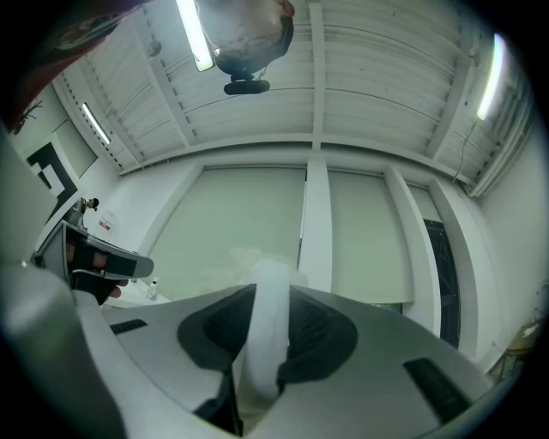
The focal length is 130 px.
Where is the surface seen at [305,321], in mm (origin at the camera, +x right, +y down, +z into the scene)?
(24, 71, 77)

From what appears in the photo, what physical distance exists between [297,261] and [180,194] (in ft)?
5.811

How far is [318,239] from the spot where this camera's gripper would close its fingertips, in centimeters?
90.2

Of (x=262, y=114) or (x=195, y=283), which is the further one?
(x=262, y=114)

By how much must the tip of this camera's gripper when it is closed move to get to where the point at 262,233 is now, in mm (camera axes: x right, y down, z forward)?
(-81, 62, 1084)

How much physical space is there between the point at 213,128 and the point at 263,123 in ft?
2.792

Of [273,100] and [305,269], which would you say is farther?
[273,100]

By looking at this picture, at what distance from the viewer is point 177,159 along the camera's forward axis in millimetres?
2145

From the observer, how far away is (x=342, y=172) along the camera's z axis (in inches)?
62.57

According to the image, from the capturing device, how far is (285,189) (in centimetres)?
151.2

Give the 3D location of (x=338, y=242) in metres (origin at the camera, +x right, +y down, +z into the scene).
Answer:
(0.583, 0.186, 1.066)

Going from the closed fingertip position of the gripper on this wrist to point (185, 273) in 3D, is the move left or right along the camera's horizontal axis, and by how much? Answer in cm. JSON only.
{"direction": "left", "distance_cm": 77.8}

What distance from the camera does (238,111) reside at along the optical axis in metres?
1.454

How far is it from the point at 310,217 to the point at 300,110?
139.2 cm

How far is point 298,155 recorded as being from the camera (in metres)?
1.633

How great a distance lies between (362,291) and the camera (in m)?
0.811

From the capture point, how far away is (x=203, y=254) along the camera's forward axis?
1.106 meters

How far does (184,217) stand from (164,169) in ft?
5.114

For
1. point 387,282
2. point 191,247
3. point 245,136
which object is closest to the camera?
point 387,282

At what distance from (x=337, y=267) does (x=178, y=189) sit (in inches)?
83.28

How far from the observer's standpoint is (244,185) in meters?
1.621

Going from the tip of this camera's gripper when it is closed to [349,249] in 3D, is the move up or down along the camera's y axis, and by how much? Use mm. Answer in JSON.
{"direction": "down", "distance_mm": 196}

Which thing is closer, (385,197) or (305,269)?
(305,269)

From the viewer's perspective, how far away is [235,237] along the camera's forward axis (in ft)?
3.904

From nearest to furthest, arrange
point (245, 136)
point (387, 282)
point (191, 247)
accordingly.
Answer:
point (387, 282), point (191, 247), point (245, 136)

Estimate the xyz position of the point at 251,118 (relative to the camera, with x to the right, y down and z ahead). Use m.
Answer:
(-0.289, -1.434, 1.521)

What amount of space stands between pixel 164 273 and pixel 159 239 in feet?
1.554
